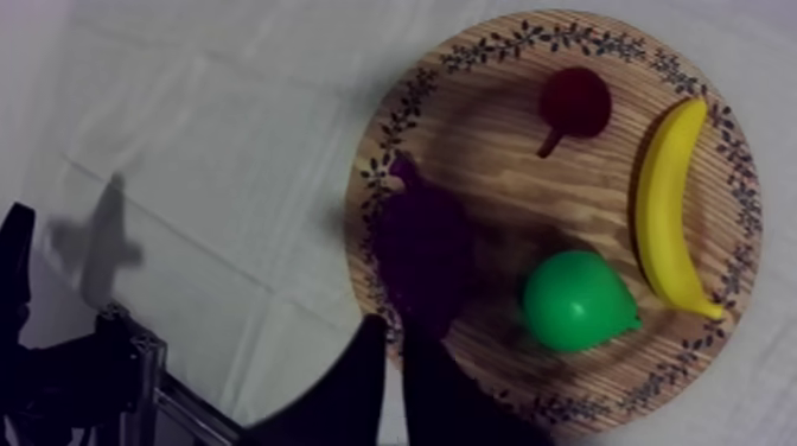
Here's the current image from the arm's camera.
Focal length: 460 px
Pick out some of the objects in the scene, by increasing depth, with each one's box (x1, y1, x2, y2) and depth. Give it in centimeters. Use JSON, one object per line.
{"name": "green toy pear", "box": [523, 250, 642, 352], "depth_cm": 25.2}
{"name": "yellow toy banana", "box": [636, 98, 722, 319], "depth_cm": 26.3}
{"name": "red toy cherry", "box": [538, 68, 612, 158], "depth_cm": 26.7}
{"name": "round wooden plate", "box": [346, 11, 761, 437], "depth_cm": 32.1}

